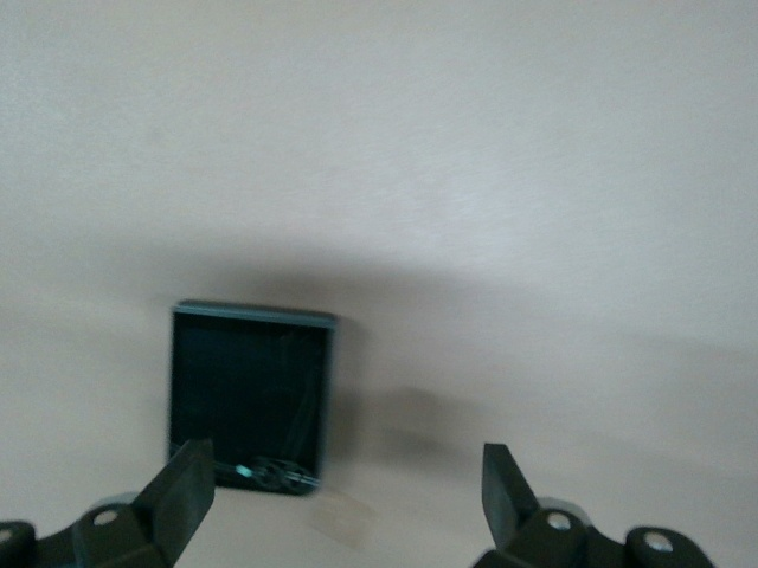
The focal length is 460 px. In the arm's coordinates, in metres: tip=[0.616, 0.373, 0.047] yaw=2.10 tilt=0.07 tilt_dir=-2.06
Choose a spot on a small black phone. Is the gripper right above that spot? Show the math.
Small black phone: at (251, 366)
Going straight down, the gripper lands at: (362, 405)
Error right in the picture ~ -0.046 m
Error up in the picture ~ 0.024 m
Picture right, in the arm's axes = (cos(yaw), sin(yaw)) = (cos(2.10), sin(2.10)) = (-0.505, 0.863)
Picture up, in the arm's axes = (-sin(yaw), cos(yaw)) = (-0.863, -0.505)
Move = error right * picture right + error up * picture up = -0.046 * (-0.505, 0.863) + 0.024 * (-0.863, -0.505) = (0.003, -0.052) m
Target = tip + move = (0.616, 0.373) + (0.003, -0.052) = (0.619, 0.321) m
Distance to move = sqrt(0.003**2 + (-0.052)**2) = 0.052 m
Lined up (within 0.02 m)? 0.052 >= 0.02, so no
